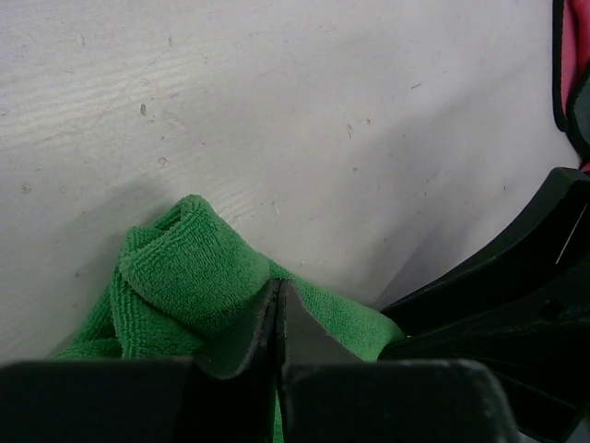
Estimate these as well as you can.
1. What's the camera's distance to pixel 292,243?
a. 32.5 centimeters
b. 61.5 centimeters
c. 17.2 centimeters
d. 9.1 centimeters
c
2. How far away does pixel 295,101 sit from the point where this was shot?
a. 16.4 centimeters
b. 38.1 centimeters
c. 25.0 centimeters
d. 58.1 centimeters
a
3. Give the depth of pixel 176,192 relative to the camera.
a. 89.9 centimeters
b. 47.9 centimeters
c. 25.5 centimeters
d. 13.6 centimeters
d
